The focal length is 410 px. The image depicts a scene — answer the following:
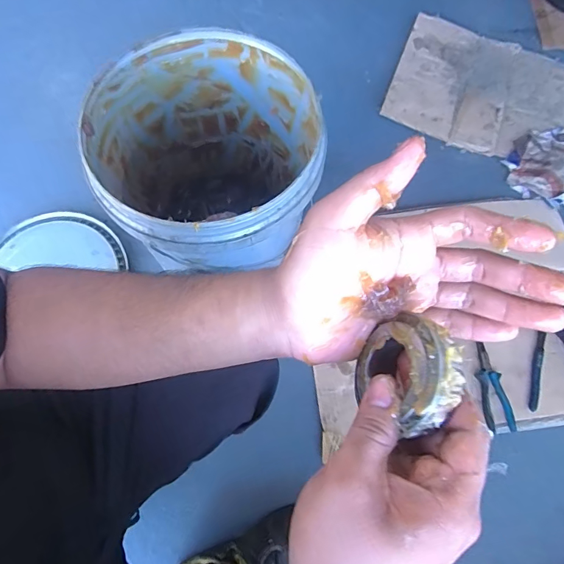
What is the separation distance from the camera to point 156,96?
63.0 centimetres

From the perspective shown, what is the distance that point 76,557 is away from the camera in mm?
330

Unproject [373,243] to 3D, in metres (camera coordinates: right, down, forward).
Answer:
(0.049, -0.020, 0.227)

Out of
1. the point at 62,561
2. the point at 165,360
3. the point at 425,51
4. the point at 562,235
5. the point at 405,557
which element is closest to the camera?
the point at 405,557

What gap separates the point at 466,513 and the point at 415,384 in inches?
2.35

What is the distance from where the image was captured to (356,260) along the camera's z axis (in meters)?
0.225

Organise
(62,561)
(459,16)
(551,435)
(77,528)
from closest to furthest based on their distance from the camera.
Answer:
(62,561) → (77,528) → (551,435) → (459,16)

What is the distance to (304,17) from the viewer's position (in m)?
1.144

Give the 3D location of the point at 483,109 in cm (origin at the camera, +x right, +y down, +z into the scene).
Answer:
(49.0, -41.9, 103.6)

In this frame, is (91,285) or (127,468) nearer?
(91,285)

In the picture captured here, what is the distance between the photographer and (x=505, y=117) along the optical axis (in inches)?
40.72

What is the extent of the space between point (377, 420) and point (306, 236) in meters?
0.103

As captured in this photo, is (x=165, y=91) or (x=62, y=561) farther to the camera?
(x=165, y=91)

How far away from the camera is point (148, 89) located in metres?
0.614

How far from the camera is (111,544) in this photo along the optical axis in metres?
0.394

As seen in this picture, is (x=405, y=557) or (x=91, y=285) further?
(x=91, y=285)

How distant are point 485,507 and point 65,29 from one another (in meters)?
1.499

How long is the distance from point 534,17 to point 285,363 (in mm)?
1234

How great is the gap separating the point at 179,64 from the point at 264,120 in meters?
0.155

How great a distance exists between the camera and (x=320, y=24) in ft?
3.725

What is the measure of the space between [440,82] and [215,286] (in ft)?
3.472

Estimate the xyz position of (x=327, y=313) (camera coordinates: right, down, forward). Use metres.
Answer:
(0.025, 0.018, 0.229)

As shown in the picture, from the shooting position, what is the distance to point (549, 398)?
30.64 inches
